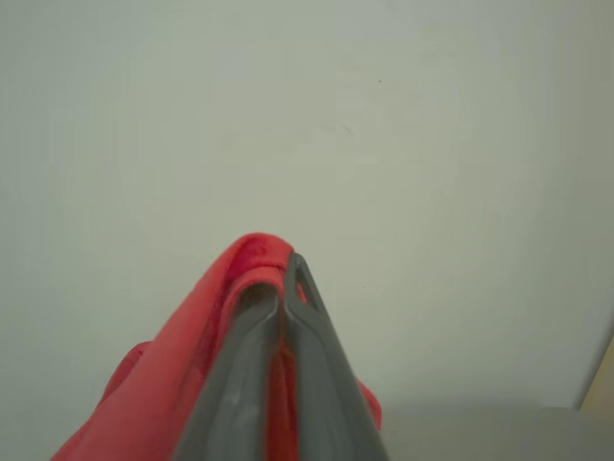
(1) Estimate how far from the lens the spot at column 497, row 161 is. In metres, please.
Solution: 0.555
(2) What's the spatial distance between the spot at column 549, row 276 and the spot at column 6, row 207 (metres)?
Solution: 0.995
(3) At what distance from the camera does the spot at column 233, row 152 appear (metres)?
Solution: 0.540
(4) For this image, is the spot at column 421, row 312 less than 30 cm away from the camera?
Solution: no
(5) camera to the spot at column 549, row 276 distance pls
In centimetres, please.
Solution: 62.9
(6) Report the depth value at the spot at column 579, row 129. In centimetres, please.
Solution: 56.2
